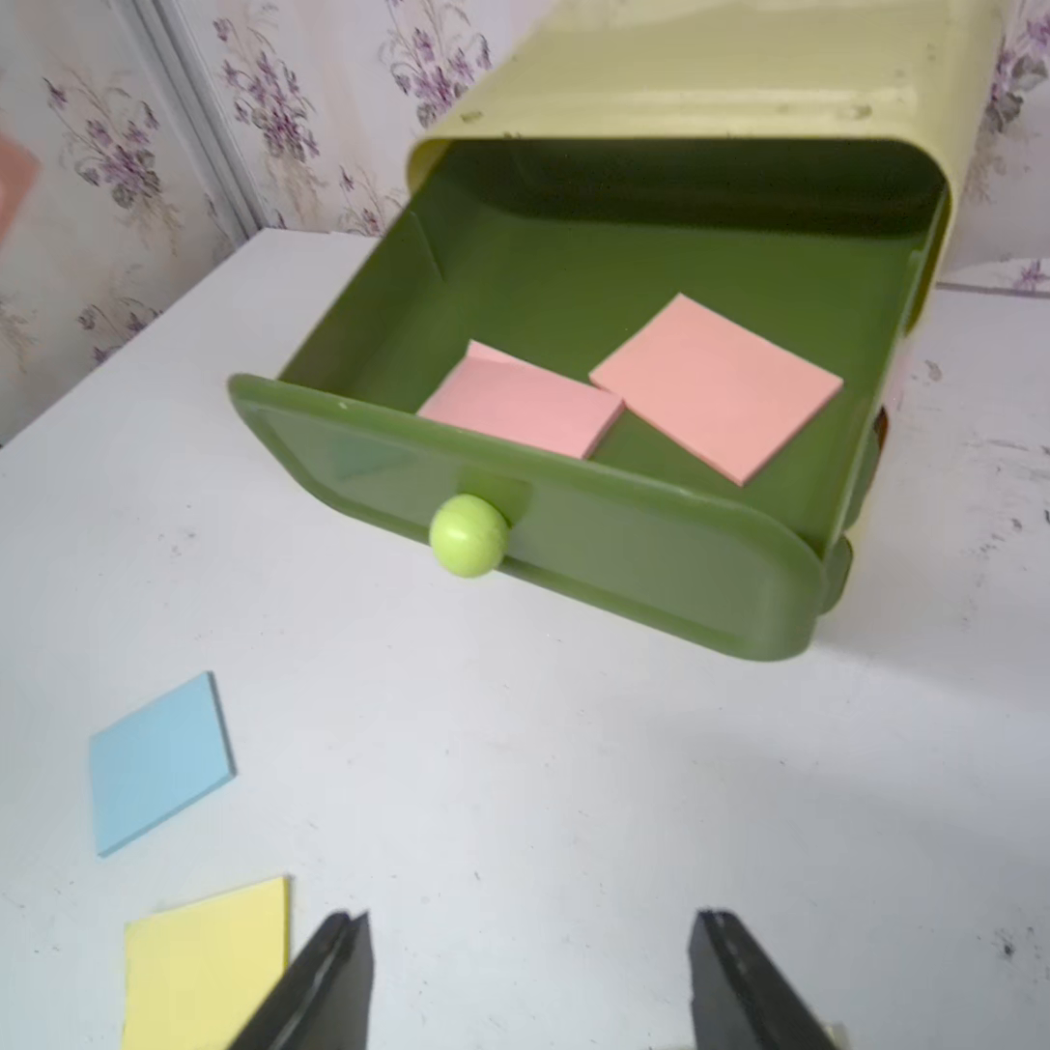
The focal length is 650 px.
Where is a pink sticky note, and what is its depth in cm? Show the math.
Position in the image: (699, 376)
Edge pixels: (673, 440), (750, 331)
Span in the image = √((750 − 673)² + (440 − 331)²) = 133 px
Actual span ≈ 5.2 cm
Distance from the camera = focal length × actual span / span in the image = 650 × 5.2 / 133 = 25.4 cm
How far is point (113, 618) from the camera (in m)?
0.457
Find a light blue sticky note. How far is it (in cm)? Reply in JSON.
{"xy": [158, 754], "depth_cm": 38.0}
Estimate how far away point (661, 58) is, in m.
0.242
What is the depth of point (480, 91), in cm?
26.3
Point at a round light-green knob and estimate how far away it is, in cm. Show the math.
Position in the image: (468, 533)
Edge pixels: (433, 519), (503, 554)
Span in the image = √((503 − 433)² + (554 − 519)²) = 78 px
Actual span ≈ 2.3 cm
Distance from the camera = focal length × actual span / span in the image = 650 × 2.3 / 78 = 19.2 cm
